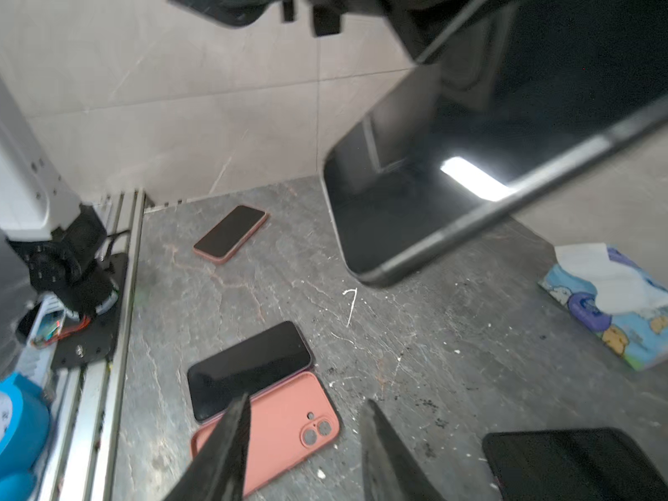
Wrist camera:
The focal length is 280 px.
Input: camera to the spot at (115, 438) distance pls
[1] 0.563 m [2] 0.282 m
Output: 2
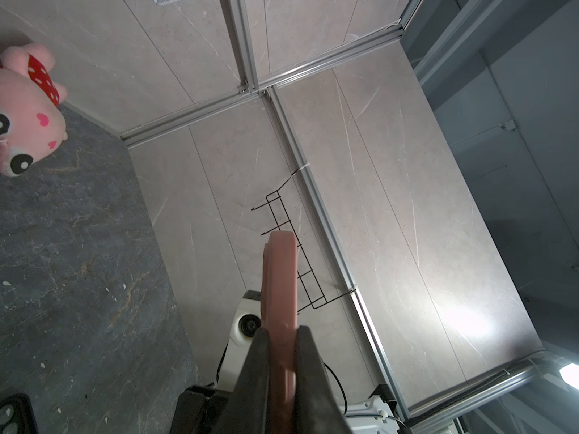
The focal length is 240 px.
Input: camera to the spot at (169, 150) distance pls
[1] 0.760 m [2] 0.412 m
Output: 1
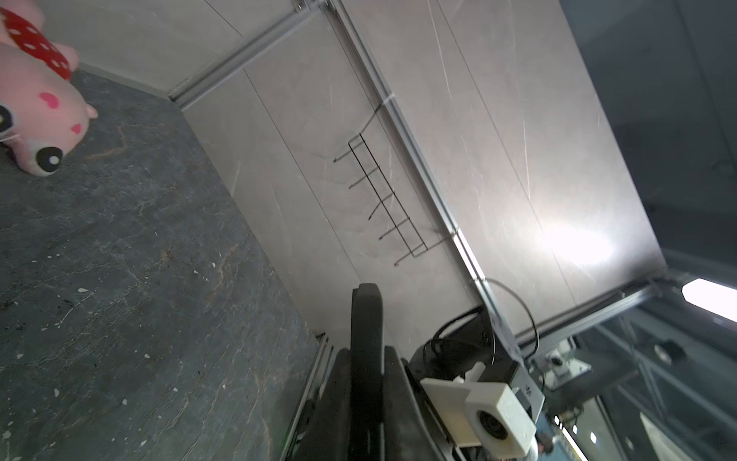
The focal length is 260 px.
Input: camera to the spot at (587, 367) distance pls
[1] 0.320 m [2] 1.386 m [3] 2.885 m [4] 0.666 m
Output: 4
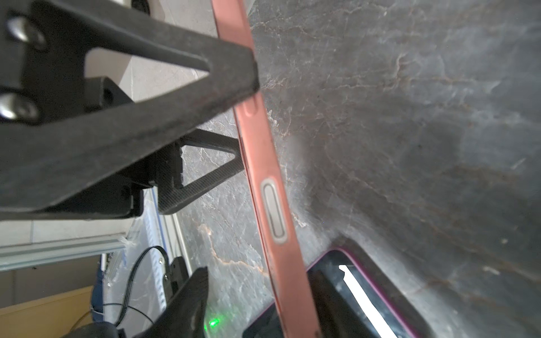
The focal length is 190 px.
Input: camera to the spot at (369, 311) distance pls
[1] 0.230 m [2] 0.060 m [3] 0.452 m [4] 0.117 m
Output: 4
